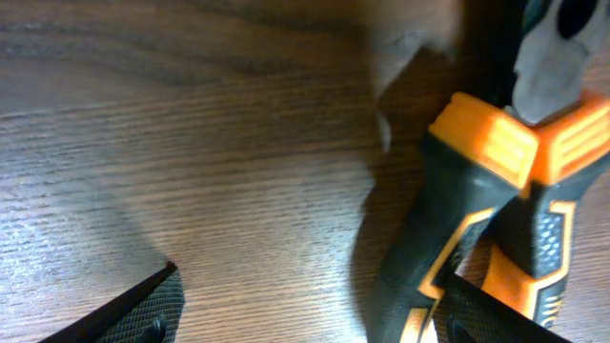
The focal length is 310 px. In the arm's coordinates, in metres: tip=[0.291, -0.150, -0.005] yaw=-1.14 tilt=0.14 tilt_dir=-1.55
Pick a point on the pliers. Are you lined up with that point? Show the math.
Pliers: at (516, 144)
Spot straight below the gripper: (299, 270)
Gap right in the image ≈ 0.042 m
Gap up in the image ≈ 0.050 m
Image right, in the arm's axes = (cos(yaw), sin(yaw)) = (cos(-1.14), sin(-1.14)) = (0.418, -0.909)
Image up, in the arm's axes = (-sin(yaw), cos(yaw)) = (0.909, 0.418)
Move = gap right × image right + gap up × image up = 0.042 × (0.418, -0.909) + 0.050 × (0.909, 0.418) = (0.063, -0.017) m
Goal = tip + move = (0.291, -0.150) + (0.063, -0.017) = (0.354, -0.167) m
Distance to move = √(0.063² + (-0.017)²) = 0.065 m
Lined up (within 0.02 m)? 0.065 ≥ 0.02, so no
